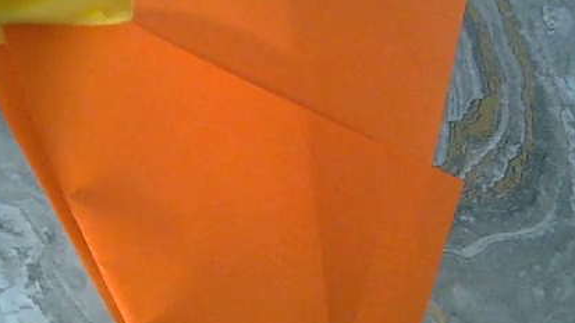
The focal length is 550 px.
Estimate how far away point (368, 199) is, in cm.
10.5
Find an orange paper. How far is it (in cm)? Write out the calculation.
Position in the image: (226, 145)
Endpoints: (15, 129), (447, 175)
Size in the image = sqrt((447 - 15)**2 + (175 - 129)**2) = 434 px
Actual size ~ 8.6 cm
Distance from the camera = focal length * actual size / size in the image = 550 * 8.6 / 434 = 10.9 cm
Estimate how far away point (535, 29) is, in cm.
11.2
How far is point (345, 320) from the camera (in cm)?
10.2
